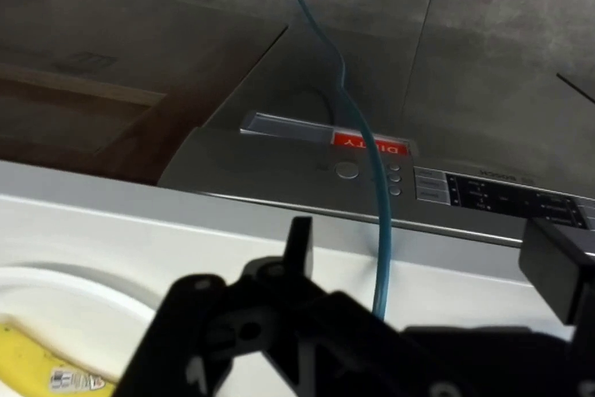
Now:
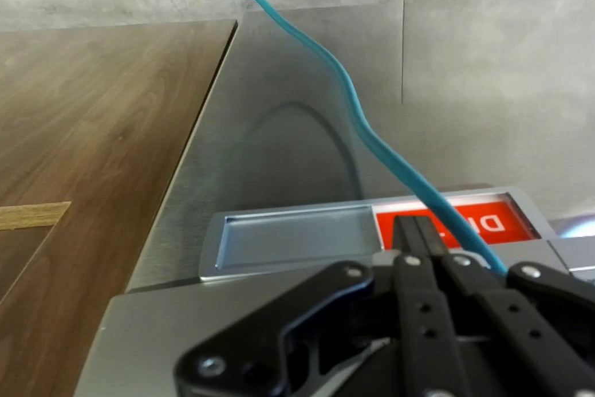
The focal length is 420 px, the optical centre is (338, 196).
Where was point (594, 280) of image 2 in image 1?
[422, 171]
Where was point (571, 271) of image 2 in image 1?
[413, 167]
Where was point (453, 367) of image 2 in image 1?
on the gripper
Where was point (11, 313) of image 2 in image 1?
[135, 129]
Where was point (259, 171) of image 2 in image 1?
[278, 105]
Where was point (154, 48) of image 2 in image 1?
[225, 27]
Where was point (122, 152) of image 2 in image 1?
[197, 79]
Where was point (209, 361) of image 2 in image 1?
on the gripper
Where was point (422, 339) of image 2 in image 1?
on the gripper
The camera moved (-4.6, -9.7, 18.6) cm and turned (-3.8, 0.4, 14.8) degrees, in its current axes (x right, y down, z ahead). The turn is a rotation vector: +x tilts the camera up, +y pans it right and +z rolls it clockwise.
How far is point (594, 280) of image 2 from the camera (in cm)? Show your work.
Same point in image 1: (422, 171)
Lens distortion: small
Without the rotation = (422, 171) rotated by (3.8, -0.4, -14.8) degrees = (407, 123)
Disparity in x = 407 − 594 = -187 px
Pixels from centre = 407 − 338 = 69 px
Depth = (focal length × move right − pixels from centre × move ahead) ÷ disparity = (420 × (-4.6) − 69 × 18.6) ÷ (-187) = (-1932 − 1283.4) ÷ (-187) = -3215.4 ÷ (-187) = 17.2 cm
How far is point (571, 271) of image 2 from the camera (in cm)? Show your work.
Same point in image 1: (413, 167)
Lens distortion: small
Without the rotation = (413, 167) rotated by (3.8, -0.4, -14.8) degrees = (397, 121)
Disparity in x = 397 − 571 = -174 px
Pixels from centre = 397 − 338 = 59 px
Depth = (focal length × move right − pixels from centre × move ahead) ÷ disparity = (420 × (-4.6) − 59 × 18.6) ÷ (-174) = (-1932 − 1097.4) ÷ (-174) = -3029.4 ÷ (-174) = 17.4 cm
